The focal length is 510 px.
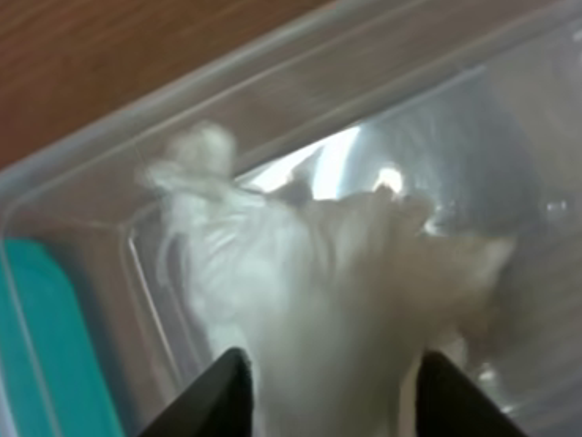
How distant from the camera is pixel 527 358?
0.782 ft

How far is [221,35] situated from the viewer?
289mm

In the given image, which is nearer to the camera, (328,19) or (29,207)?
(328,19)

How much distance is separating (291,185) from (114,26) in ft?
0.479

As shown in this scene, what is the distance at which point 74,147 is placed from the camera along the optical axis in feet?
0.591

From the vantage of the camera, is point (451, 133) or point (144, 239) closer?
point (451, 133)

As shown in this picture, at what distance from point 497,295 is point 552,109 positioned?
0.096m

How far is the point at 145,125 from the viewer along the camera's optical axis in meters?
0.183

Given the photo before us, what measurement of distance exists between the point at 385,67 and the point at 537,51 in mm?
82

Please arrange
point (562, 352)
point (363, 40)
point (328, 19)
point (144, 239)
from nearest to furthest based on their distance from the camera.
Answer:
point (328, 19) → point (363, 40) → point (562, 352) → point (144, 239)

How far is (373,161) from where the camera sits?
0.851ft

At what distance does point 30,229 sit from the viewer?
0.680ft

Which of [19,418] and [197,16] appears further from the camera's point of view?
[197,16]

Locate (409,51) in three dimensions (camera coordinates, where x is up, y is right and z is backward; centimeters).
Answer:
(7.7, 5.4, -22.7)

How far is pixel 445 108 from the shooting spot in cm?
25.3

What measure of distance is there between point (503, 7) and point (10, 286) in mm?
232

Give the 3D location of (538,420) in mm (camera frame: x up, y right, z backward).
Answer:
(-95, 117, -236)

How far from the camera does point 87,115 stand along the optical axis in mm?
301

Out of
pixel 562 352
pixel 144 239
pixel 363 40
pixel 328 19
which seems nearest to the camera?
pixel 328 19

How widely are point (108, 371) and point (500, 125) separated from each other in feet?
0.787

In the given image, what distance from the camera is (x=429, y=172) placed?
25.3 cm

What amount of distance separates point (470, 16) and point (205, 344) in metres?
0.204

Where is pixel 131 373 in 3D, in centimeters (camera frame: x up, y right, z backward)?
(-8.1, -8.3, -28.0)
